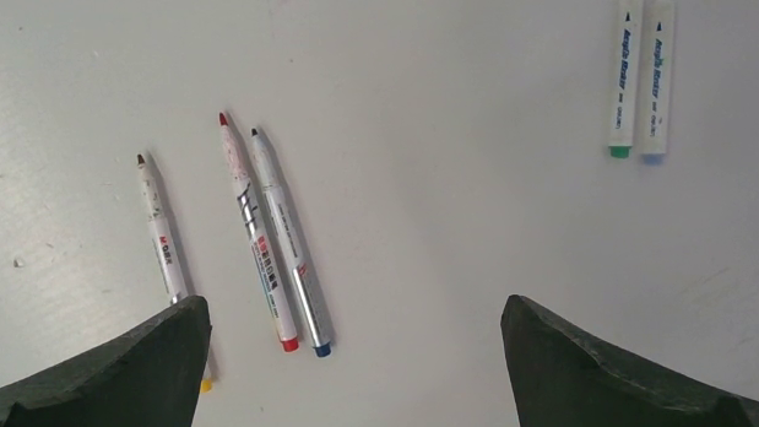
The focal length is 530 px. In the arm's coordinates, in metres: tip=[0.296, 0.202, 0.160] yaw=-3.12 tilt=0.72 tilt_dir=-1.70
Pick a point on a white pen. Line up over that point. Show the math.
White pen: pixel (298, 266)
Where the gripper would land: (322, 227)
Offset right in the image ≈ -0.013 m
Offset up in the image ≈ -0.020 m
Image right, in the arm's axes = (cos(yaw), sin(yaw)) = (cos(-3.12), sin(-3.12)) = (-1.000, -0.022)
Image up, in the arm's axes = (-sin(yaw), cos(yaw)) = (0.022, -1.000)
Move = offset right × image right + offset up × image up = -0.013 × (-1.000, -0.022) + (-0.020) × (0.022, -1.000) = (0.013, 0.020) m
Goal = tip + move = (0.296, 0.202) + (0.013, 0.020) = (0.309, 0.222) m
Length of the move = √(0.013² + 0.020²) = 0.024 m
Lined up before the move (within 0.02 m)? 0.024 ≥ 0.02, so no
